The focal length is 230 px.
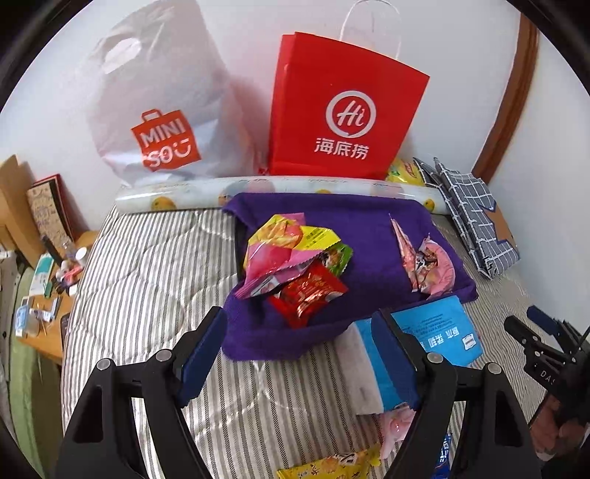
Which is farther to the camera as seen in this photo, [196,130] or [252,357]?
[196,130]

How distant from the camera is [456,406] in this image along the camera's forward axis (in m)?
0.18

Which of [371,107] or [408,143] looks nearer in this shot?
[371,107]

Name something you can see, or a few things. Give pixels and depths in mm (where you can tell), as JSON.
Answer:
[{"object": "yellow packet", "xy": [332, 468]}, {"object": "white Miniso bag", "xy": [162, 110], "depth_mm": 209}, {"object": "purple towel", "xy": [369, 228], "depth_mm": 356}, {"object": "cluttered bedside table", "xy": [44, 295]}, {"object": "rolled sheet", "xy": [280, 188], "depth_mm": 327}, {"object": "blue tissue pack", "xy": [435, 339], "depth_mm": 181}]

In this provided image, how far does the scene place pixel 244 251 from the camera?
0.835 ft

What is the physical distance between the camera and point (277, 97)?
1.031 feet

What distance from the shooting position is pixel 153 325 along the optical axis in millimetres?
200

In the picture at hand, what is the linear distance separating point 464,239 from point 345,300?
33.5 cm

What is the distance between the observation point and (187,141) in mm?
259

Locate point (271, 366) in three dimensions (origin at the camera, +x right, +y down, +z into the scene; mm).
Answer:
(-27, 113, 202)

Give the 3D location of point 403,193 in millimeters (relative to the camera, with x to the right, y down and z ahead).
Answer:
(198, -108, 392)

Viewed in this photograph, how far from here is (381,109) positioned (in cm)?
30.3

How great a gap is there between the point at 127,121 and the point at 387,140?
41.7cm

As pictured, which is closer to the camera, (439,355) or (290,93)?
(439,355)

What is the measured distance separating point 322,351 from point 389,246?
201 millimetres

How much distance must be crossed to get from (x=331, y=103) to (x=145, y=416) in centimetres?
45.8

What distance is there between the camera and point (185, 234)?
29.2cm

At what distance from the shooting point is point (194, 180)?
0.30 meters
